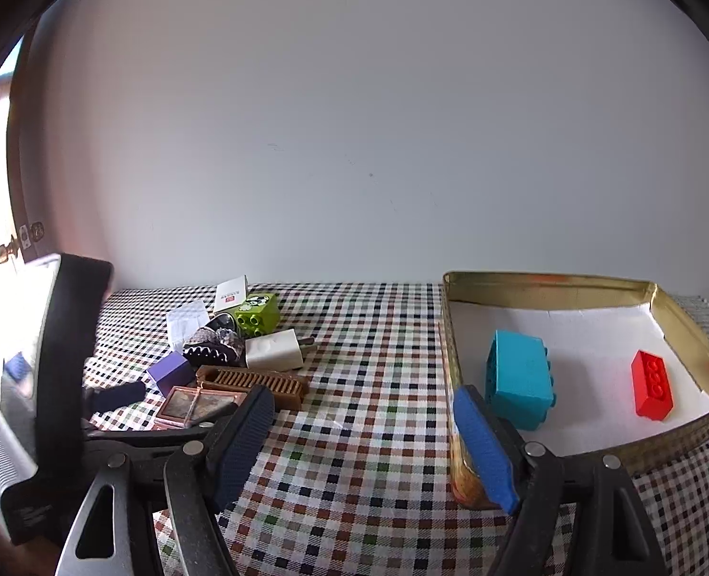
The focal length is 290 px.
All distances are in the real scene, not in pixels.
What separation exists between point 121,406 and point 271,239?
27.4 cm

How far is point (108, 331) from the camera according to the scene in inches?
12.93

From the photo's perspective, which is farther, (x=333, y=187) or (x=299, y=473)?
(x=333, y=187)

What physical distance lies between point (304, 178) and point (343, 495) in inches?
12.52

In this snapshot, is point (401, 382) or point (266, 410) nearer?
point (266, 410)

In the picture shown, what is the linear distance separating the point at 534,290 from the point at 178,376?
34.6 cm

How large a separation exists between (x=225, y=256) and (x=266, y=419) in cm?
35.4

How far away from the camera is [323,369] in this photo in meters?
0.24

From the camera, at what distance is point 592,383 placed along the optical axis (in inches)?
6.61

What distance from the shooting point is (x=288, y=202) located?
0.35 metres

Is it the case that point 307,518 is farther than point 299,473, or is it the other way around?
point 299,473

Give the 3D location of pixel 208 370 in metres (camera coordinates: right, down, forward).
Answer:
(-0.125, 0.068, 0.222)

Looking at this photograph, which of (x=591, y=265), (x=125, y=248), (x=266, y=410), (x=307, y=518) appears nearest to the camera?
(x=266, y=410)

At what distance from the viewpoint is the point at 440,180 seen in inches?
11.84

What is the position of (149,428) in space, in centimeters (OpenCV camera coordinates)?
(-17.2, 11.2, 18.0)

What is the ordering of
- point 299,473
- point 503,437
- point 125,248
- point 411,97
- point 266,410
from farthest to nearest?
point 125,248
point 411,97
point 299,473
point 266,410
point 503,437

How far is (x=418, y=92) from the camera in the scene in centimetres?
25.8

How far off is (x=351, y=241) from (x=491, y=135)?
8.20 inches

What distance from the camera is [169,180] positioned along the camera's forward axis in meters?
0.36

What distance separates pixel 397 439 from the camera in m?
0.17

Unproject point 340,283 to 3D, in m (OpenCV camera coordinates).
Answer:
(-0.018, -0.005, 0.379)

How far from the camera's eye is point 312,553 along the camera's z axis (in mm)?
104

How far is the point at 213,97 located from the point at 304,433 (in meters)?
0.40
